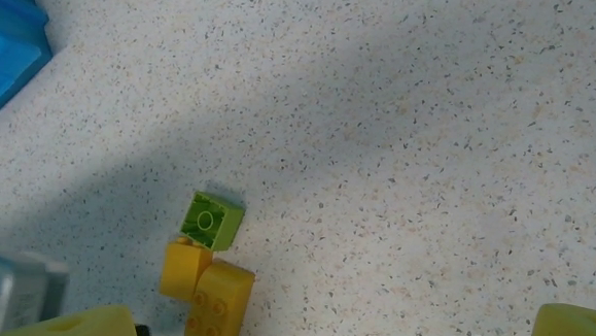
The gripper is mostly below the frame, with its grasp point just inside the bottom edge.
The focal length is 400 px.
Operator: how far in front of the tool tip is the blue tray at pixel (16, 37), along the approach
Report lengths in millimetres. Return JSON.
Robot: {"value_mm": 307}
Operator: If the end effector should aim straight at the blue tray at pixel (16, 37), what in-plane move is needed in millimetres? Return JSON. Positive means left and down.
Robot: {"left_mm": 282, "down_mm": -24}
